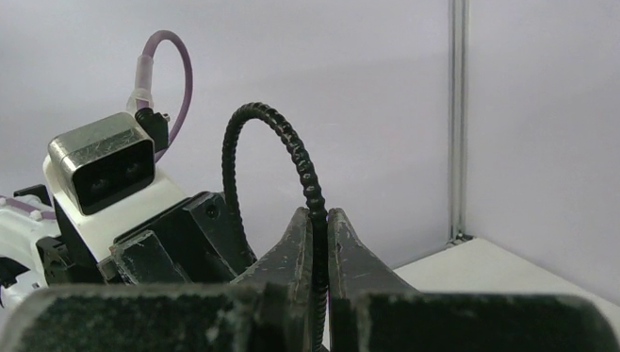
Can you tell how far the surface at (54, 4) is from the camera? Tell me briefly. The surface at (54, 4) sits 23.3 inches from the camera.
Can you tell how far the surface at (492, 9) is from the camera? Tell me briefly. The surface at (492, 9) sits 31.9 inches from the camera.
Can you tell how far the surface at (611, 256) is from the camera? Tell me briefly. The surface at (611, 256) sits 27.9 inches from the camera.
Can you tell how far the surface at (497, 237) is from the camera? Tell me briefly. The surface at (497, 237) sits 37.2 inches from the camera.
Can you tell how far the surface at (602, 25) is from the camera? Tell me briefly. The surface at (602, 25) sits 25.0 inches from the camera.
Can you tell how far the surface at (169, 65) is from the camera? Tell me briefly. The surface at (169, 65) sits 26.7 inches from the camera.
